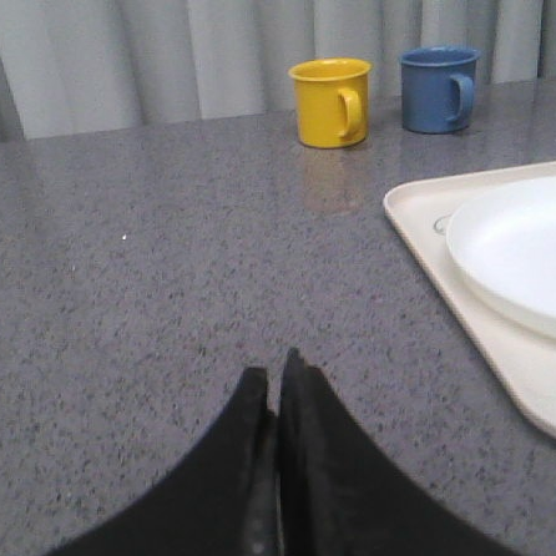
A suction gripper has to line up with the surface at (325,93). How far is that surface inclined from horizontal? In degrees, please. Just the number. 82
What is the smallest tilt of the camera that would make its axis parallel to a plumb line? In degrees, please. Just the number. 59
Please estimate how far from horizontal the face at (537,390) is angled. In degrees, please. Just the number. 3
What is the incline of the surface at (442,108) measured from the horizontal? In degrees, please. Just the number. 86
